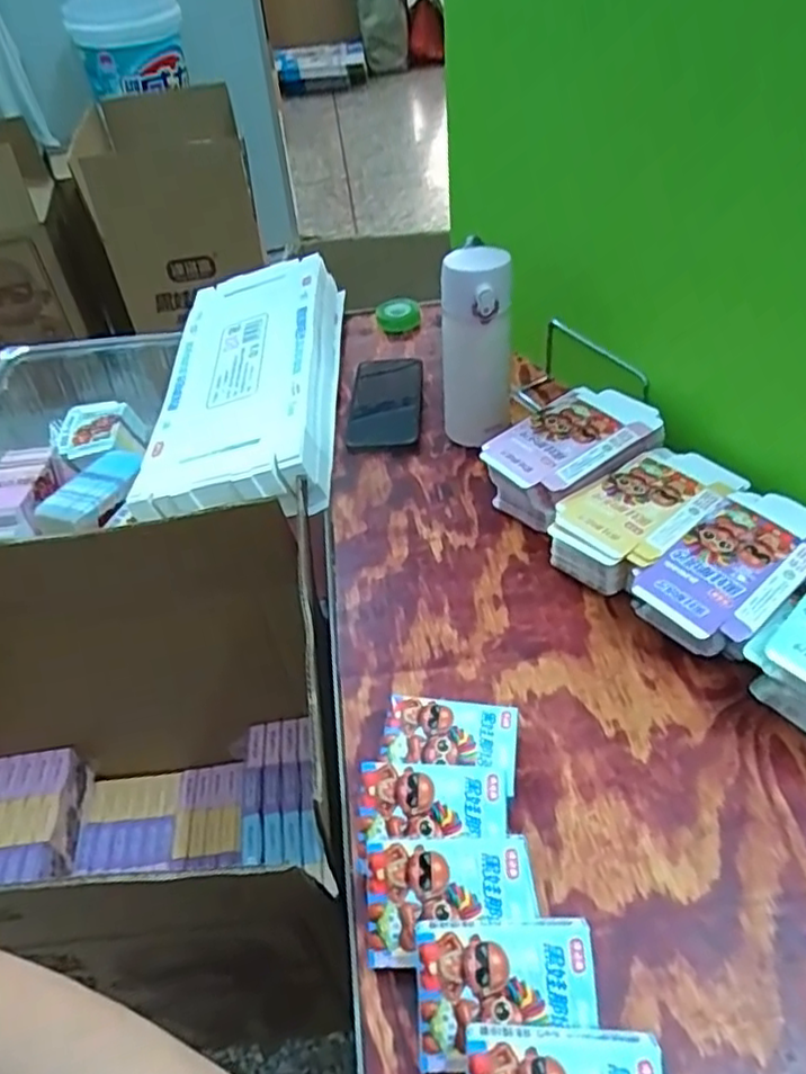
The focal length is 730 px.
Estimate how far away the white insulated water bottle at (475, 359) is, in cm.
71.1
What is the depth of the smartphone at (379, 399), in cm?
82.1
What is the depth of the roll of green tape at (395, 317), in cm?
95.9
